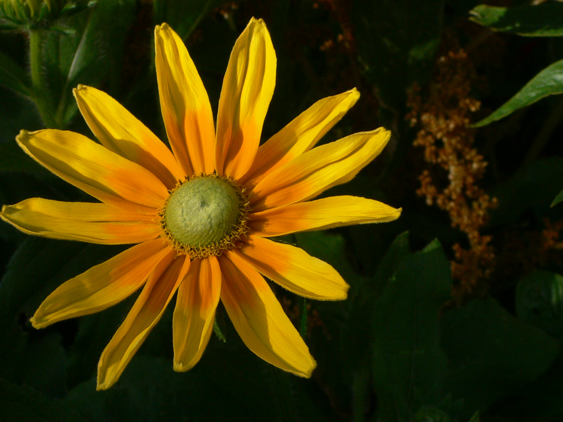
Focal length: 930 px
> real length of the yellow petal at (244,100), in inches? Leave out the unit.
1.6
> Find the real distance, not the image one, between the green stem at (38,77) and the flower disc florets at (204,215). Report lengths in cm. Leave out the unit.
7.2
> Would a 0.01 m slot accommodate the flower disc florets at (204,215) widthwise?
No.
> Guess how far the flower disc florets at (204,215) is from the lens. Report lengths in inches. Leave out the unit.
9.4
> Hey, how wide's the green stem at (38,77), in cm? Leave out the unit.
0.3
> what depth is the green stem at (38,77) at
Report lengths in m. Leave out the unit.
0.270
